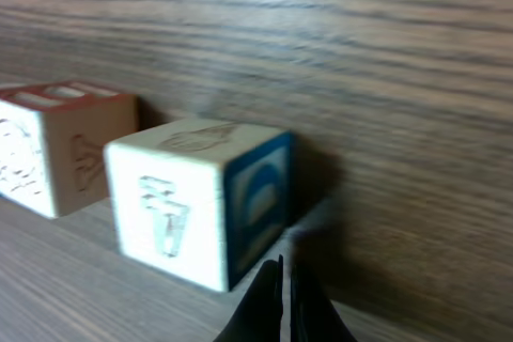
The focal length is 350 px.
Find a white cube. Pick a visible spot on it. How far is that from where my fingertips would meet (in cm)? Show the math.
Where the fingertips would meet: at (285, 275), depth ~ 9.5 cm
White cube: at (198, 170), depth ~ 6.4 cm
Forward = object depth - fingertip depth = 6.4 - 9.5 = -3.1 cm
Right of the fingertips ~ -1.6 cm
Down from the fingertips ~ -3.1 cm
Distance = sqrt(forward**2 + right**2 + down**2) = sqrt((-3.1)**2 + (-1.6)**2 + (-3.1)**2) = 4.7 cm
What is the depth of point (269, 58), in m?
0.08
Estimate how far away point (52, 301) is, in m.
0.18
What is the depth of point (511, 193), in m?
0.07
